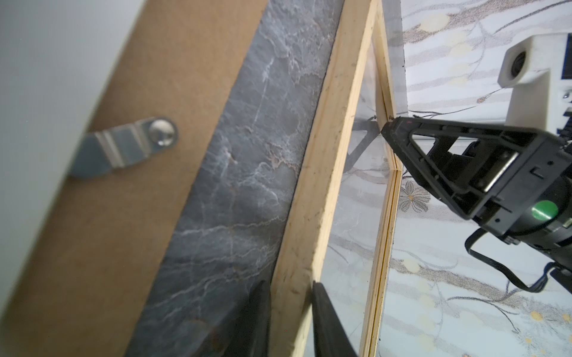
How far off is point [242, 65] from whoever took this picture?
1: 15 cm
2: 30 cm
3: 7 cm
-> 3
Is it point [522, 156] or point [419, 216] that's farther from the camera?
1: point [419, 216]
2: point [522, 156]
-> 1
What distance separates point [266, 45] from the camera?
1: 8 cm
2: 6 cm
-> 1
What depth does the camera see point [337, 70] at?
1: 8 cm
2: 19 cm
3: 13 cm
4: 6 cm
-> 3
